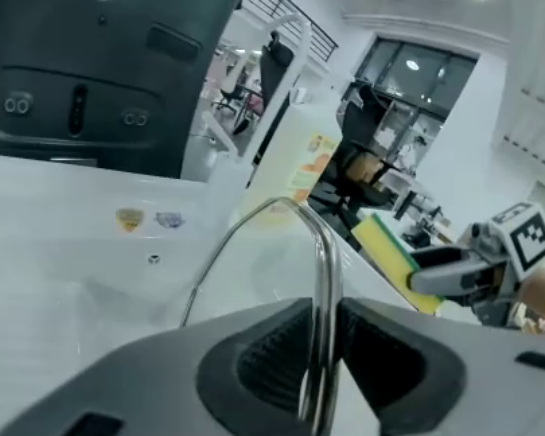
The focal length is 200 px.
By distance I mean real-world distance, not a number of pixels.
The distance from point (478, 100) to point (357, 69) is three hundred twenty-nine centimetres.
When point (337, 171) and point (431, 117) are compared by distance to the camera, the closer is point (337, 171).
From point (337, 171) to point (141, 228) it is one hundred thirty-five centimetres.
